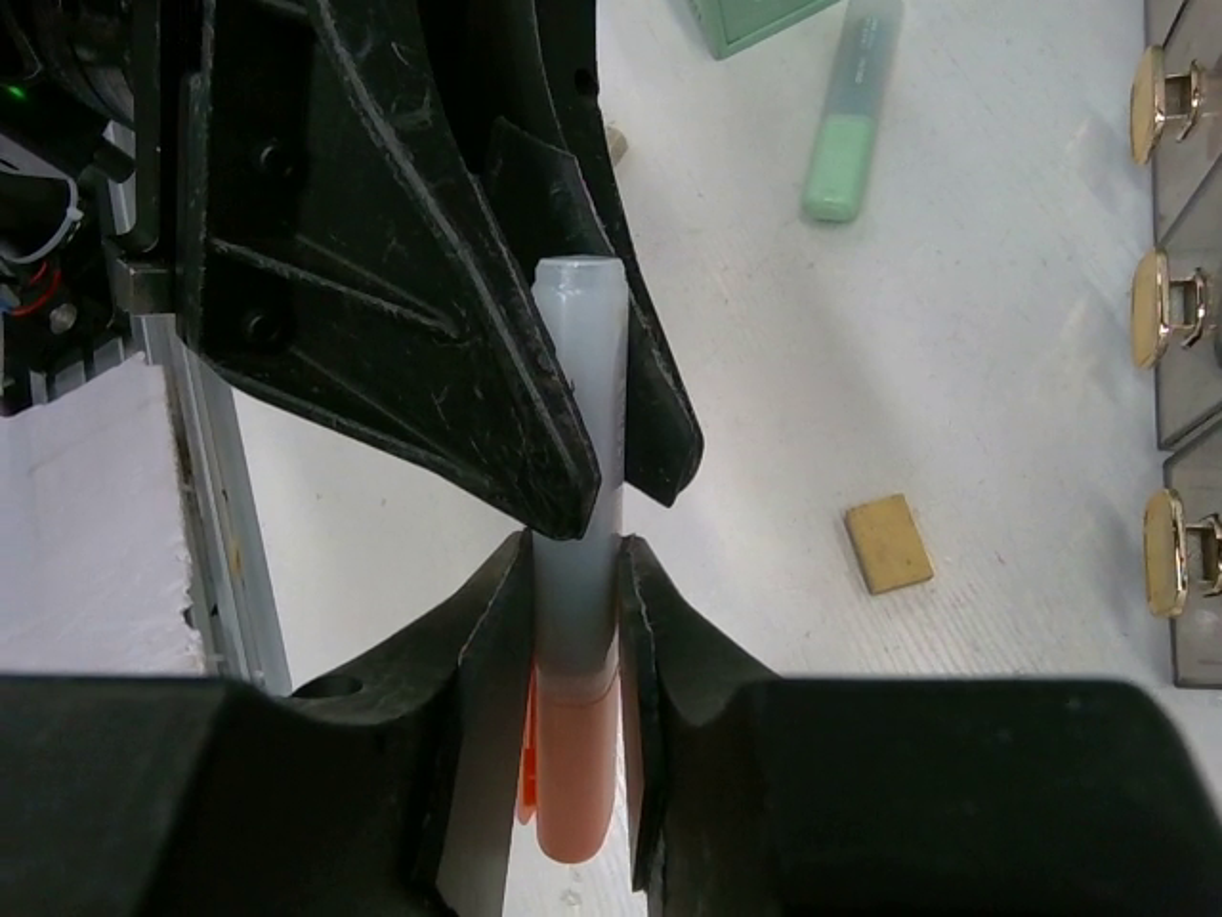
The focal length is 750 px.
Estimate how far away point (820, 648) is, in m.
0.280
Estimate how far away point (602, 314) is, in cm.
11.8
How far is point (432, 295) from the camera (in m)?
0.117
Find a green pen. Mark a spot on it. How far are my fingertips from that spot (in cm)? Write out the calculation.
Where the fingertips would meet: pixel (580, 553), depth: about 14.9 cm
Green pen: pixel (833, 191), depth: about 31.2 cm
Ahead = object depth - fingertip depth = 31.2 - 14.9 = 16.3 cm
Right of the fingertips: about 9.9 cm
Down from the fingertips: about -13.3 cm
Total distance = sqrt(ahead^2 + right^2 + down^2) = sqrt(16.3^2 + 9.9^2 + (-13.3)^2) = 23.3 cm
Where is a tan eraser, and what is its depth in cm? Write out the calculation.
Position in the image: (892, 558)
Edges: (874, 501), (902, 586)
Size in the image = sqrt((902 - 874)^2 + (586 - 501)^2) = 89 px
Real size: about 3.2 cm
Depth = focal length * real size / size in the image = 750 * 3.2 / 89 = 27.0 cm
